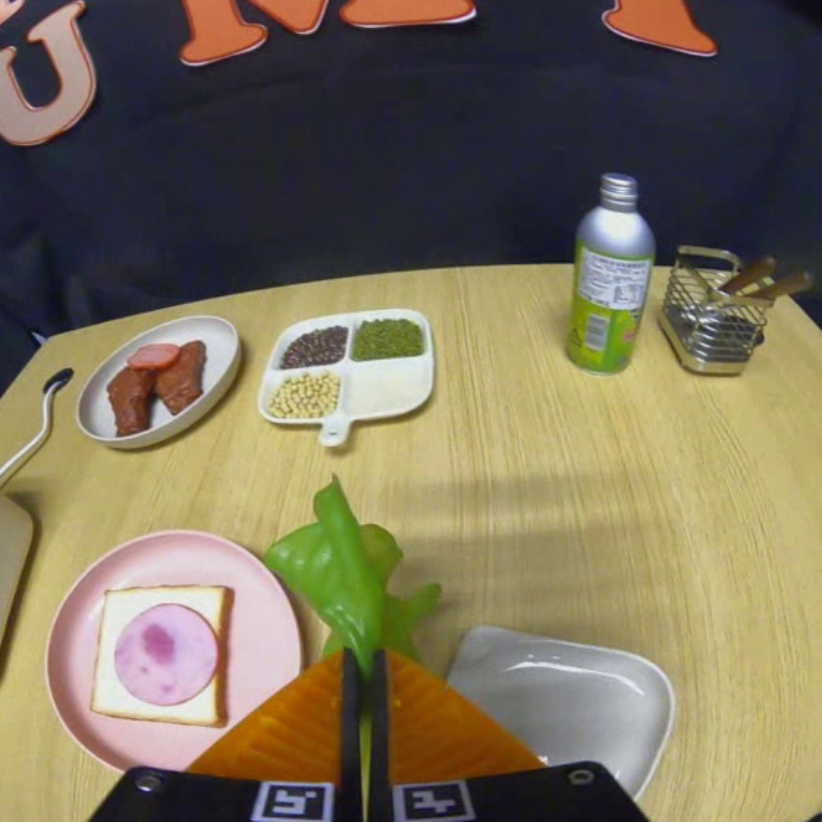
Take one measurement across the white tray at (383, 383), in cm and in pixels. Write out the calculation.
Real span ~ 16.5 cm
Opposite edges: (260, 387), (434, 369)
Span in pixels = sqrt((434 - 260)**2 + (387 - 369)**2) = 175 px
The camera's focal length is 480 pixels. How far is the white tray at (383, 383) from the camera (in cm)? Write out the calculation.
Depth = focal length * real span / span in pixels = 480 * 16.5 / 175 = 45.3 cm
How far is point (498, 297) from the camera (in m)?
0.496
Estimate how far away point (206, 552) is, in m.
0.322
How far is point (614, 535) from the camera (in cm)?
29.2
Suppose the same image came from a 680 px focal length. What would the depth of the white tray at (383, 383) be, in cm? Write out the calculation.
Depth = focal length * real span / span in pixels = 680 * 16.5 / 175 = 64.1 cm
